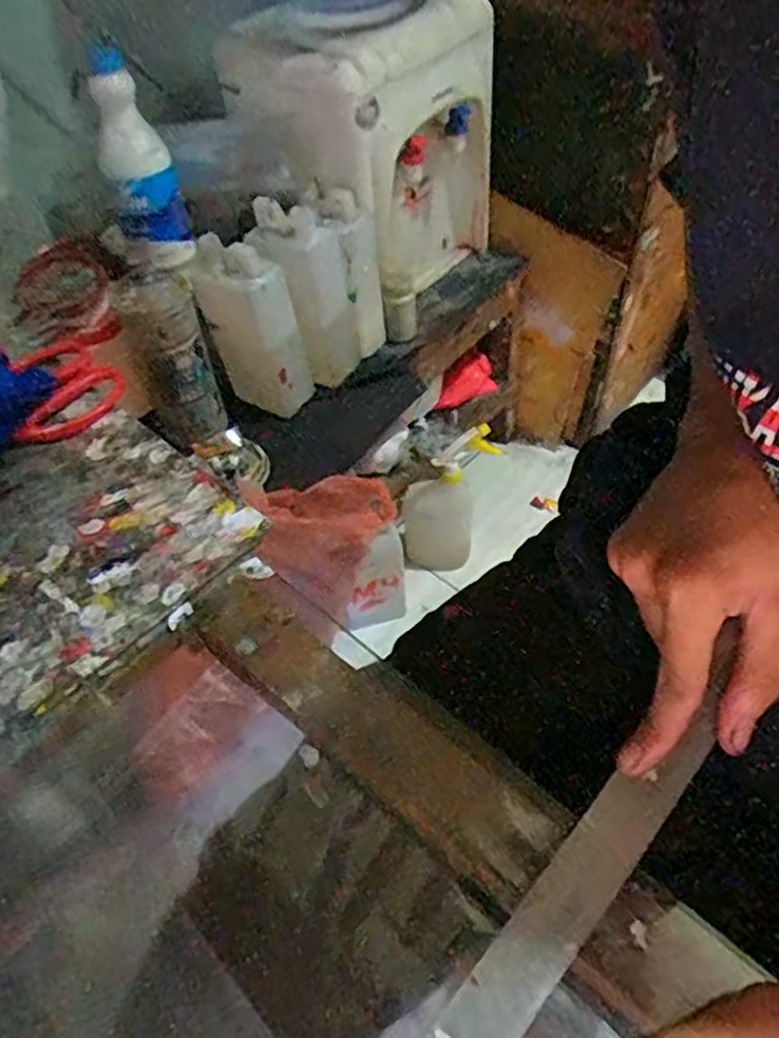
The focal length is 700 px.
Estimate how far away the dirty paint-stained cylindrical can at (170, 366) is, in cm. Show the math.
Opposite edges: (140, 270), (208, 440)
True size ~ 20.5 cm
Size in the image = sqrt((208 - 140)**2 + (440 - 270)**2) = 183 px
Depth = focal length * true size / size in the image = 700 * 20.5 / 183 = 78.4 cm
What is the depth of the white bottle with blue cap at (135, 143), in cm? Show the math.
Opposite edges: (99, 45), (169, 269)
True size ~ 25.5 cm
Size in the image = sqrt((169 - 99)**2 + (269 - 45)**2) = 235 px
Depth = focal length * true size / size in the image = 700 * 25.5 / 235 = 76.0 cm
